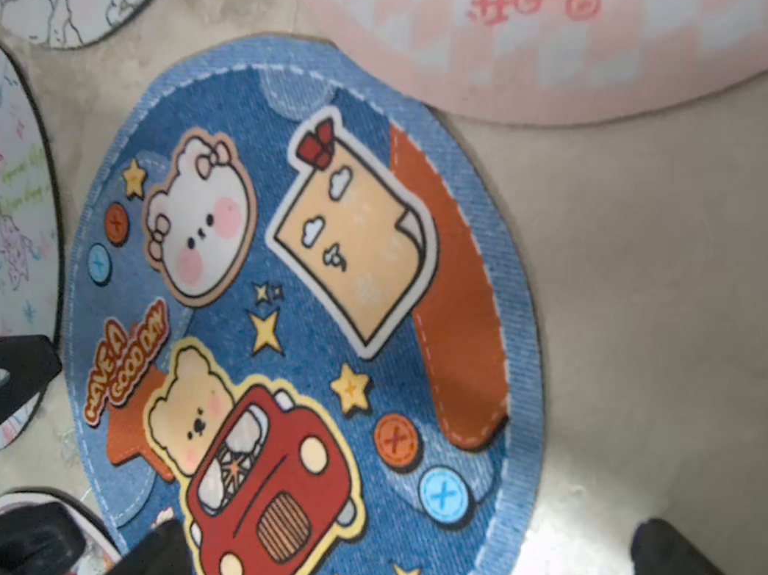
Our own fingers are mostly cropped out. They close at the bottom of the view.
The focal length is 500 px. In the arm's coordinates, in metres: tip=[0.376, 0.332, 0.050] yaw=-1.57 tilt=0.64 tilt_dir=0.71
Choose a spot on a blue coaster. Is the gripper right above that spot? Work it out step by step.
Blue coaster: at (300, 346)
Going straight down, the gripper lands at: (470, 494)
Offset right in the picture ≈ -0.052 m
Offset up in the picture ≈ 0.031 m
Picture right, in the arm's axes = (cos(yaw), sin(yaw)) = (cos(-1.57), sin(-1.57)) = (0.001, -1.000)
Picture up, in the arm's axes = (-sin(yaw), cos(yaw)) = (1.000, 0.001)
Move = offset right × picture right + offset up × picture up = -0.052 × (0.001, -1.000) + 0.031 × (1.000, 0.001) = (0.031, 0.052) m
Target = tip + move = (0.376, 0.332) + (0.031, 0.052) = (0.407, 0.384) m
Length of the move = √(0.031² + 0.052²) = 0.061 m
Lined up (within 0.02 m)? 0.061 ≥ 0.02, so no
